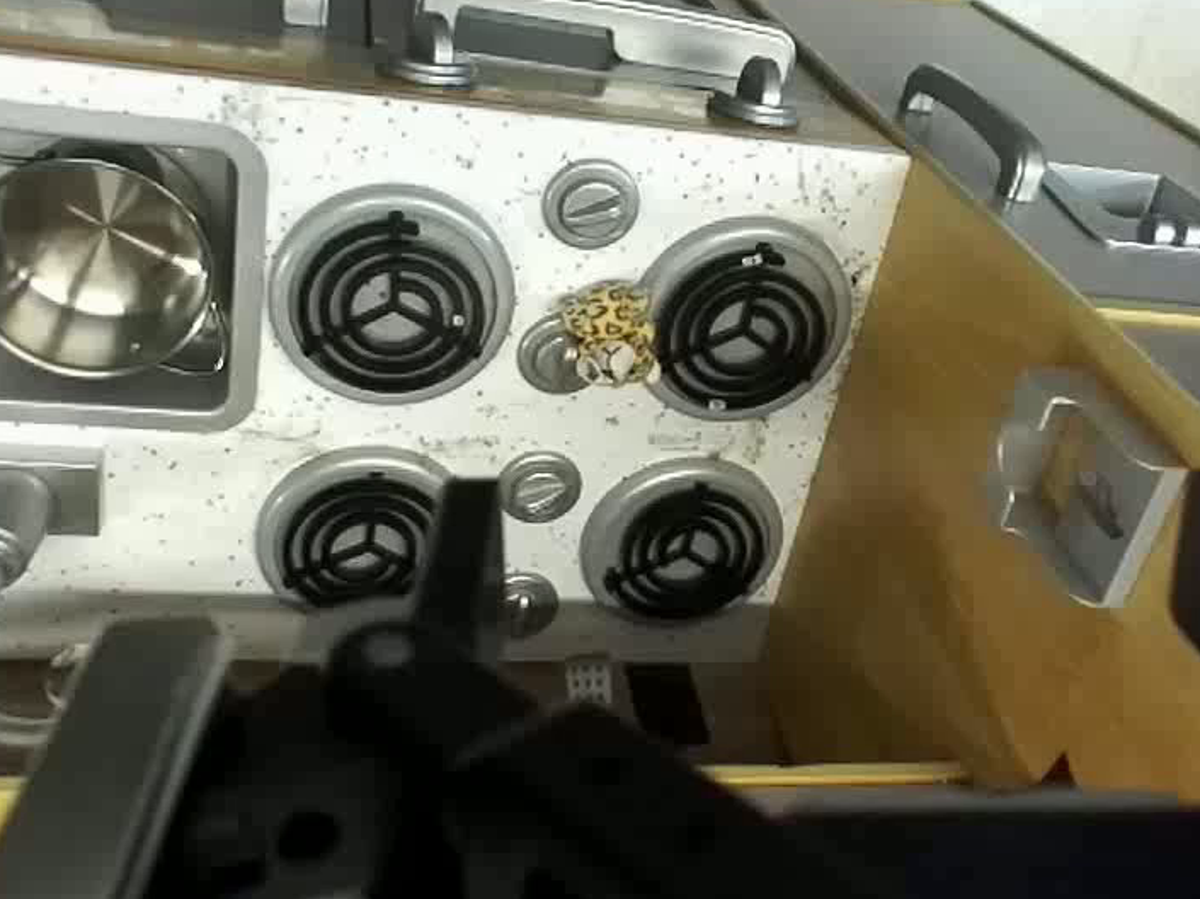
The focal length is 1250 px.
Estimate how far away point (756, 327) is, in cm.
73.8
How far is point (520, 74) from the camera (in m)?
0.719
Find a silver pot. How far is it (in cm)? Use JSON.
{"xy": [84, 259], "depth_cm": 66.9}
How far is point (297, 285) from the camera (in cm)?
67.2
